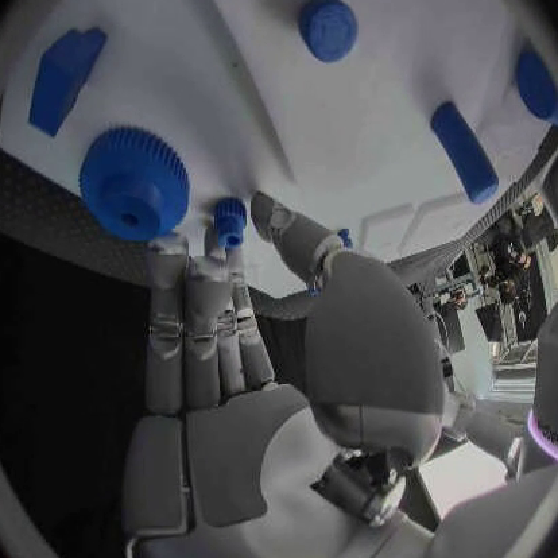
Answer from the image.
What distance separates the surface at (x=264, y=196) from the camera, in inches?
About 4.0in
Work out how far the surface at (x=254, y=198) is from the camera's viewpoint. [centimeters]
About 10.7cm
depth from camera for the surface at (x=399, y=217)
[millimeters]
About 146mm
